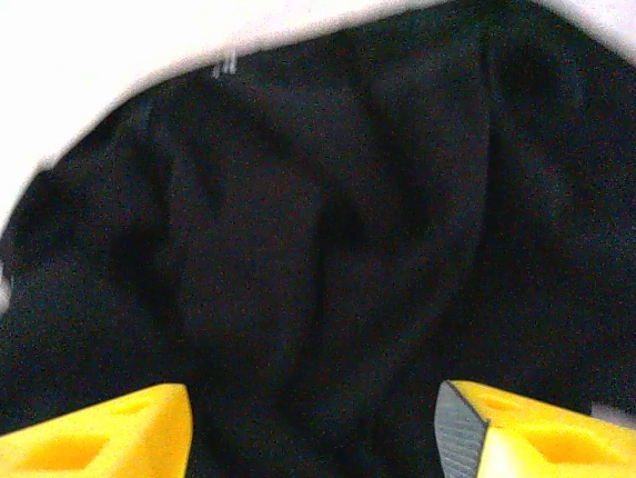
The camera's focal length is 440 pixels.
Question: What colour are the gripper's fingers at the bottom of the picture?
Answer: Bright yellow

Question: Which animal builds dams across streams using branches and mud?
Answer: The beaver

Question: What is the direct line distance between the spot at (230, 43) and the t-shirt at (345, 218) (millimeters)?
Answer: About 160 mm apart.

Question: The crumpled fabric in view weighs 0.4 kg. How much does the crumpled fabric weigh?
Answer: 0.4 kg

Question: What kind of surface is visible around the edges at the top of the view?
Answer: A plain white surface

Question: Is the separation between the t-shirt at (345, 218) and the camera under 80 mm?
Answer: nope

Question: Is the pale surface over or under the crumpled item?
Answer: Under

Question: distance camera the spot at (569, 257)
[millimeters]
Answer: Somewhere near 164 mm.

